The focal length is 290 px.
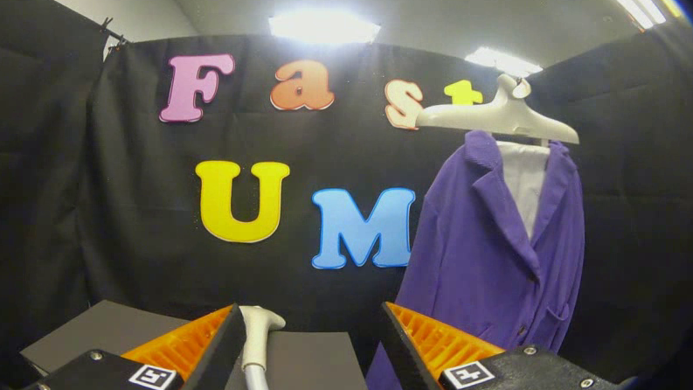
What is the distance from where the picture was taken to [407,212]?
1001 millimetres

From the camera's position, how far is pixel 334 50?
3.349 feet

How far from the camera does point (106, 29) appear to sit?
25.03 inches

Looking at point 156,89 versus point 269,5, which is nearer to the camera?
point 156,89

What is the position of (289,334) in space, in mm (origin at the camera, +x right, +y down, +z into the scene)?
(-98, 301, 471)

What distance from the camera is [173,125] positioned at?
80.7 cm

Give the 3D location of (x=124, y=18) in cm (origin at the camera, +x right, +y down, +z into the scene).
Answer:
(-115.7, -110.5, 89.1)

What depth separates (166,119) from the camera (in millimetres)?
794

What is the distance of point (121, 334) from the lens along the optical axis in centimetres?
33.3

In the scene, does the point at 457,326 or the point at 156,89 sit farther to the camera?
the point at 156,89

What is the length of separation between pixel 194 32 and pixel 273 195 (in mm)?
2626

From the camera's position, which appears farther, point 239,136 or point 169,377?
point 239,136

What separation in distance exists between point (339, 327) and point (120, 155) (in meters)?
1.034

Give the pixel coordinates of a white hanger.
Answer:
(501, 116)

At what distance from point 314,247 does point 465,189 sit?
63.9cm

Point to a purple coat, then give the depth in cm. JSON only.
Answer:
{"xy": [495, 245], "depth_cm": 40.4}

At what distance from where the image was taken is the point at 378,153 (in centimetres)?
100.3

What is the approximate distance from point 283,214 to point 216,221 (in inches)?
8.83

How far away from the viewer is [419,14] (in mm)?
2320
